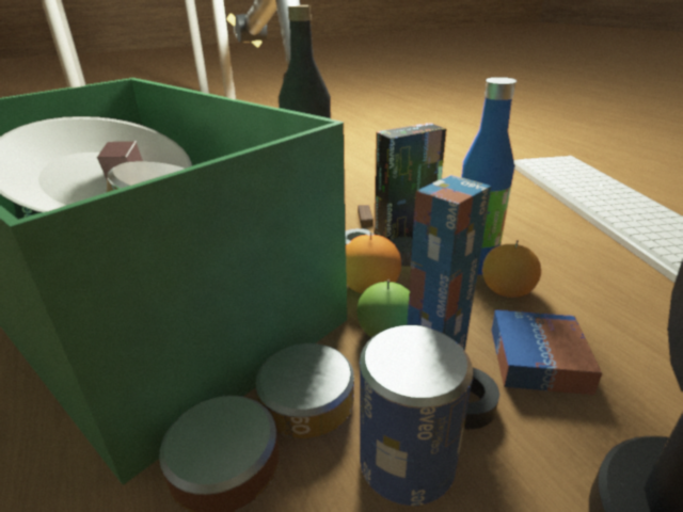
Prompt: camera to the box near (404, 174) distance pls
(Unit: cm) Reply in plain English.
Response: It's about 60.8cm away.

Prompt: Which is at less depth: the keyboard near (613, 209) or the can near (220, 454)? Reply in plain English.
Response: The closer one is the can.

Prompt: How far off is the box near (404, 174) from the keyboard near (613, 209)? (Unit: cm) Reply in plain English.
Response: They're about 35.1cm apart.

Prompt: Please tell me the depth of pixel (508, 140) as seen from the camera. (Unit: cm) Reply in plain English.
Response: About 51.5cm from the camera.

